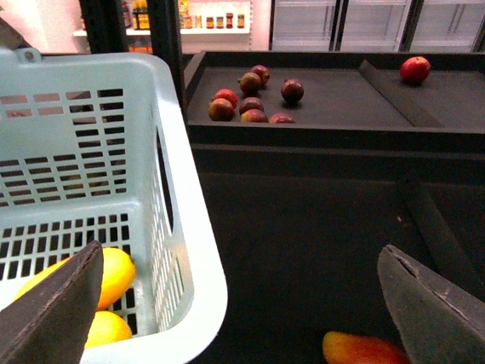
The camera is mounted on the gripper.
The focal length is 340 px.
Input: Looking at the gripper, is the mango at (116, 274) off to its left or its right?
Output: left
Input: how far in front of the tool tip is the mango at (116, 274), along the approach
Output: 6.2 in
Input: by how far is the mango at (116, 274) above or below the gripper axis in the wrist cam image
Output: down: 6.6 in
